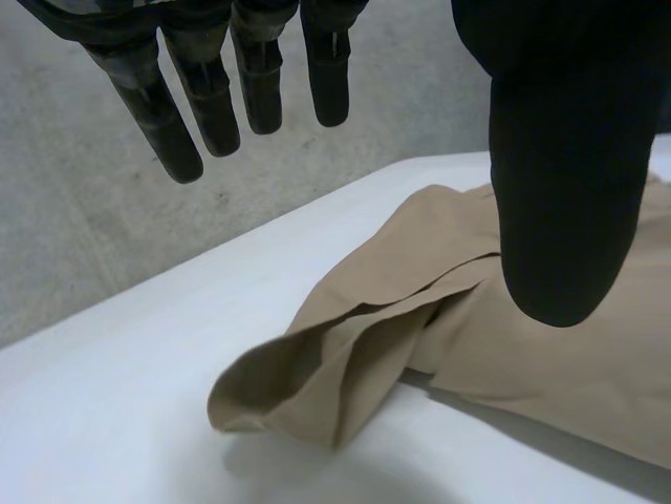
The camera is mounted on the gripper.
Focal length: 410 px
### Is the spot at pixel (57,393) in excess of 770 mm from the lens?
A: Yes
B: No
B: No

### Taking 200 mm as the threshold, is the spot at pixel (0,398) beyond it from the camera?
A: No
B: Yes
B: Yes

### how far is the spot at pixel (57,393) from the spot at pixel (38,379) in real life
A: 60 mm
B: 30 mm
A: 60 mm

